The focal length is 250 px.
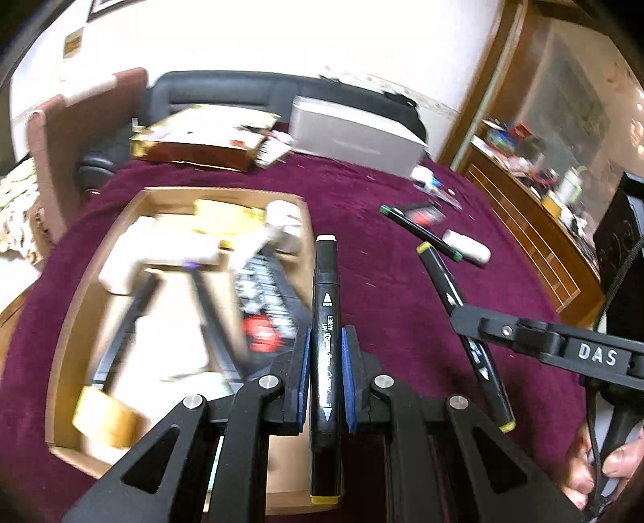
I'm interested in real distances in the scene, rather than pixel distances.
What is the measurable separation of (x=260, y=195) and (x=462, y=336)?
0.25m

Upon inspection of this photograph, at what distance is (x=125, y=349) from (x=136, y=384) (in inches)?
1.22

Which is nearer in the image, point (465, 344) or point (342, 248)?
point (465, 344)

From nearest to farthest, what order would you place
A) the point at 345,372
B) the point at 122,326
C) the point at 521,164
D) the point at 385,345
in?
the point at 345,372 < the point at 122,326 < the point at 385,345 < the point at 521,164

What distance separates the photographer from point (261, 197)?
275 mm

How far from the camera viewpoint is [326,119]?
0.41m

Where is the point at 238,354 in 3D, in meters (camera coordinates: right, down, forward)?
(-0.065, 0.063, 0.176)

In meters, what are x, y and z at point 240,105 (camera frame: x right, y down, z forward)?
(-0.473, -0.953, 1.113)

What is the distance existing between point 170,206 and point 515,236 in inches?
49.69

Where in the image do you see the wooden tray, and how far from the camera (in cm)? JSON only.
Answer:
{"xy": [226, 194], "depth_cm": 26.4}

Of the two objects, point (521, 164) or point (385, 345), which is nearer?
point (385, 345)

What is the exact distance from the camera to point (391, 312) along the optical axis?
0.834 ft

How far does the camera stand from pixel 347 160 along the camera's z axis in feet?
1.58

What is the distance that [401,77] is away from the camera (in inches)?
49.32

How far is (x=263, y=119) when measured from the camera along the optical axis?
0.52 meters

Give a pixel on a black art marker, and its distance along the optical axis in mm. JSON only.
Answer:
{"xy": [325, 305], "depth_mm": 121}

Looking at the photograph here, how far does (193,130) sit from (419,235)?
46.7 centimetres

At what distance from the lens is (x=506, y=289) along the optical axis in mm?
352

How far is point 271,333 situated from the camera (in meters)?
0.17
